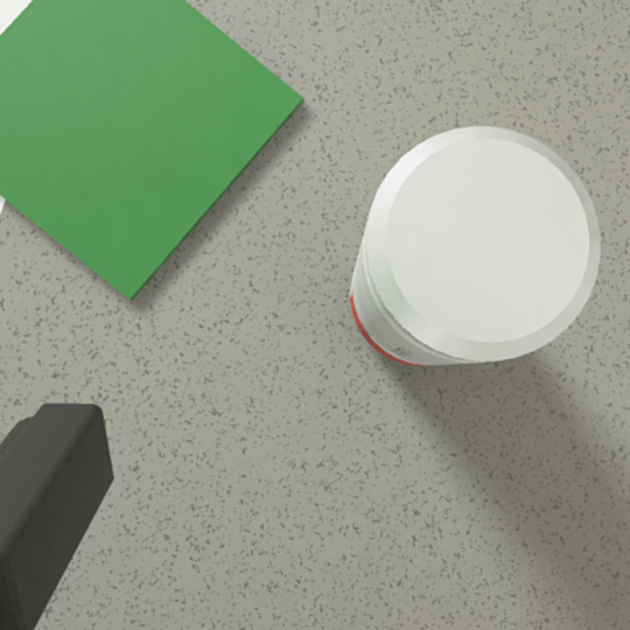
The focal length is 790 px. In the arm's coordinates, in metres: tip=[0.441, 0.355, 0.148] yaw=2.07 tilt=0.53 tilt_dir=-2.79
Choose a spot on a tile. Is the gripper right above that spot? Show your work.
Tile: at (120, 125)
Spot straight below the gripper: (375, 397)
Error right in the image ≈ -0.097 m
Error up in the image ≈ 0.101 m
Image right, in the arm's axes = (cos(yaw), sin(yaw)) = (cos(2.07), sin(2.07)) = (-0.479, 0.878)
Image up, in the arm's axes = (-sin(yaw), cos(yaw)) = (-0.878, -0.479)
Move = error right · image right + error up · image up = -0.097 · (-0.479, 0.878) + 0.101 · (-0.878, -0.479) = (-0.042, -0.134) m
New position = tip + move = (0.441, 0.355) + (-0.042, -0.134) = (0.399, 0.221) m
Length of the move = √((-0.042)² + (-0.134)²) = 0.140 m
Lined up (within 0.02 m)? 0.140 ≥ 0.02, so no
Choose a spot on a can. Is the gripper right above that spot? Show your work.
Can: at (475, 251)
Spot straight below the gripper: (375, 397)
Error right in the image ≈ 0.014 m
Error up in the image ≈ 0.036 m
Image right, in the arm's axes = (cos(yaw), sin(yaw)) = (cos(2.07), sin(2.07)) = (-0.479, 0.878)
Image up, in the arm's axes = (-sin(yaw), cos(yaw)) = (-0.878, -0.479)
Move = error right · image right + error up · image up = 0.014 · (-0.479, 0.878) + 0.036 · (-0.878, -0.479) = (-0.038, -0.005) m
New position = tip + move = (0.441, 0.355) + (-0.038, -0.005) = (0.403, 0.350) m
Length of the move = √((-0.038)² + (-0.005)²) = 0.038 m
Lined up (within 0.02 m)? 0.038 ≥ 0.02, so no
